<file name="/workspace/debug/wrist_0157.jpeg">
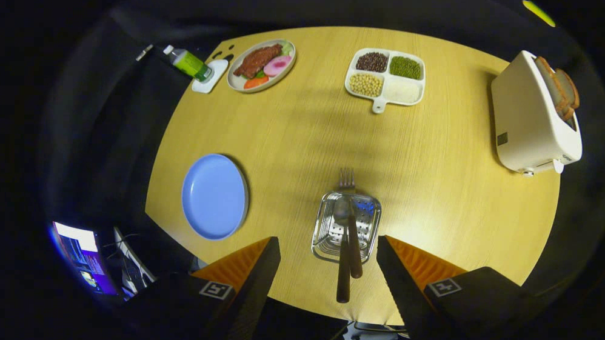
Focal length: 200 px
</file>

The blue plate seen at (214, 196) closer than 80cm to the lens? Yes
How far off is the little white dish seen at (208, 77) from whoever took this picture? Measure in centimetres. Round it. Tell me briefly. 53cm or so.
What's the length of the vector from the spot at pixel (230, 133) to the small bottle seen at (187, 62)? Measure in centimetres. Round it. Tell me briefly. They're about 31cm apart.
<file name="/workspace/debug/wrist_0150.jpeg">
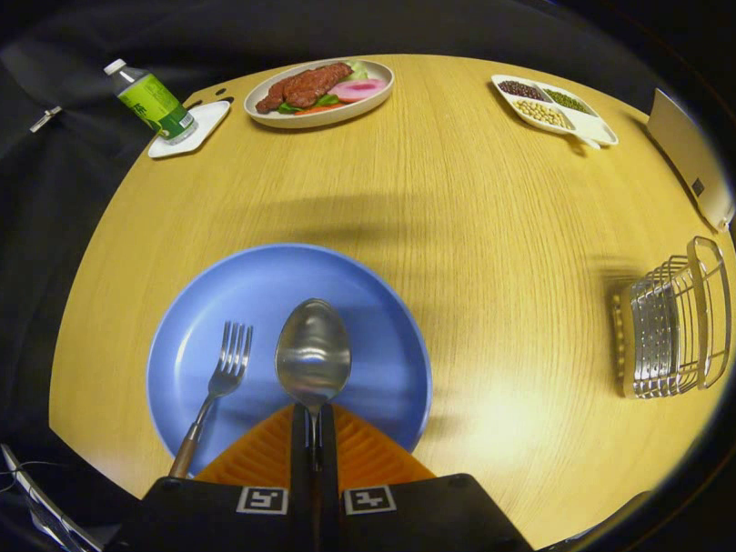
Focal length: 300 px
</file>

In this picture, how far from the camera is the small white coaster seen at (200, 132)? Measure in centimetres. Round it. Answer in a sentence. The camera is 36cm from the small white coaster seen at (200, 132).
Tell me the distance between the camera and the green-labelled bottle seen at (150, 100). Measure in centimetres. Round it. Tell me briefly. Somewhere near 26cm.
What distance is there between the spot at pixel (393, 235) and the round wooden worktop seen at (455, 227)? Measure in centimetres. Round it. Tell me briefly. Looks like 5cm.
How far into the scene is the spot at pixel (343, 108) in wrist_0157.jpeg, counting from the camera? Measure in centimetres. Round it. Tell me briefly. Maybe 36cm.
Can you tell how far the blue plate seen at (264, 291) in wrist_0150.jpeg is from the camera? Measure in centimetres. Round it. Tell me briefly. Close to 22cm.
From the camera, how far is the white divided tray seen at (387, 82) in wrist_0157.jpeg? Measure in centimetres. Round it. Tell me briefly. That's 33cm.
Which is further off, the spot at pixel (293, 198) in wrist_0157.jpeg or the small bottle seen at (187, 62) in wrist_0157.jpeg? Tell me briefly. I think the small bottle seen at (187, 62) in wrist_0157.jpeg.
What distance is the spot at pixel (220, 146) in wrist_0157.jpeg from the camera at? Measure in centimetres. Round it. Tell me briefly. Somewhere near 45cm.
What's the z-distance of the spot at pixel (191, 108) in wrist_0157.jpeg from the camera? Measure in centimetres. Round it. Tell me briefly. 54cm.
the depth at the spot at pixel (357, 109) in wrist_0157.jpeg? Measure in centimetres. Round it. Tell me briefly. It's roughly 35cm from the lens.
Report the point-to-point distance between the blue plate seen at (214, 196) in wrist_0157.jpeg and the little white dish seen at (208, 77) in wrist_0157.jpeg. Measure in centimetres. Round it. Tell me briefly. roughly 44cm
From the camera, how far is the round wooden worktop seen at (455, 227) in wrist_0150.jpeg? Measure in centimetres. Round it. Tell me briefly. Its depth is about 23cm.
